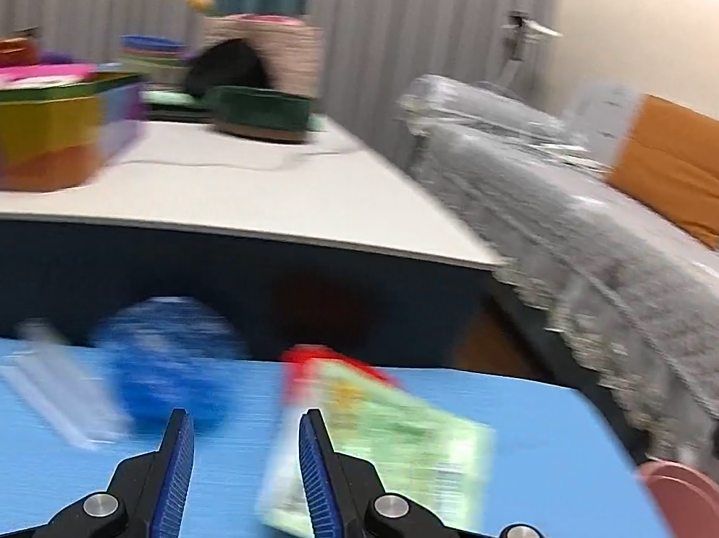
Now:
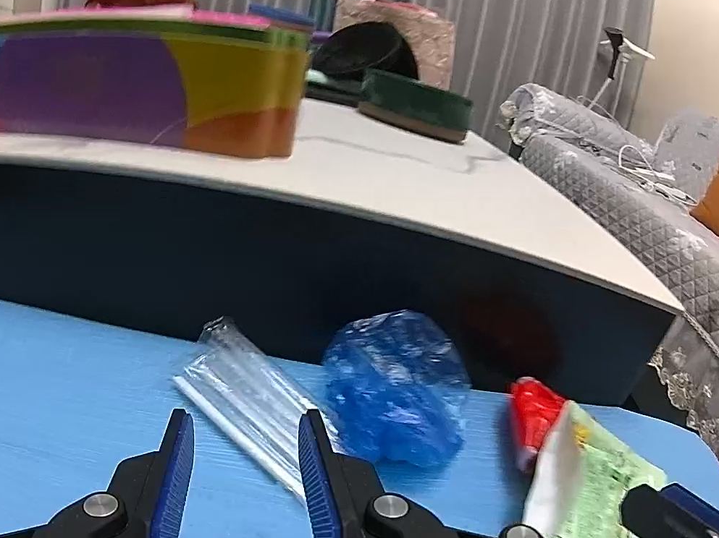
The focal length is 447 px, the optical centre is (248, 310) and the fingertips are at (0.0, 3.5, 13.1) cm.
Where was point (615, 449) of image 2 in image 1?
[405, 405]
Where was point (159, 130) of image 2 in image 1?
out of view
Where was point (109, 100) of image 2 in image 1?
out of view
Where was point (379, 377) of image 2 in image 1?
[152, 354]
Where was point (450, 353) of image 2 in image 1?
[223, 328]
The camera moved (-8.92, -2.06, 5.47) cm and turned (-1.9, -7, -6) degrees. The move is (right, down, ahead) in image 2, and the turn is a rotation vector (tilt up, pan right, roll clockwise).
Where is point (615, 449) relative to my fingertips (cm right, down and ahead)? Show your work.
Same point in image 1: (405, 405)
Lens distortion: too large to triangulate
Depth: about 16.1 cm
Right of the camera: about 18.6 cm
Down from the camera: about 7.0 cm
From the fingertips = (right, down, depth) - fingertips = (18.6, 7.0, 16.1) - (0.0, 3.5, 13.1) = (18.6, 3.5, 3.0) cm
Between the fingers? no
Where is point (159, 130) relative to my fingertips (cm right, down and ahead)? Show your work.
Same point in image 1: out of view, so can't triangulate
Depth: about 22.7 cm
Right of the camera: about -4.9 cm
Down from the camera: about -9.9 cm
From the fingertips = (right, down, depth) - fingertips = (-4.9, -9.9, 22.7) - (0.0, 3.5, 13.1) = (-4.9, -13.4, 9.6) cm
Between the fingers? no
